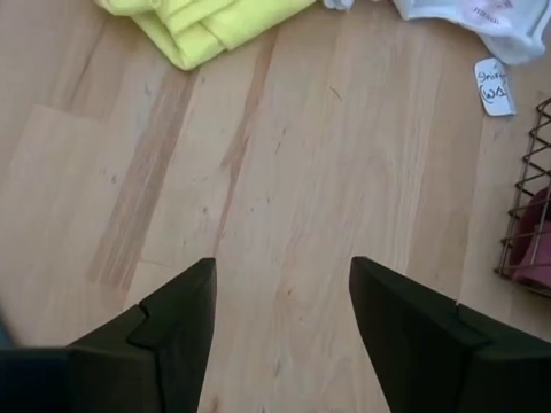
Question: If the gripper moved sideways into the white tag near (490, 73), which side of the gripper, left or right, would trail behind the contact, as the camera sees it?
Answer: Left

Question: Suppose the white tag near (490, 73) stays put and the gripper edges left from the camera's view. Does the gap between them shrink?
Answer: No

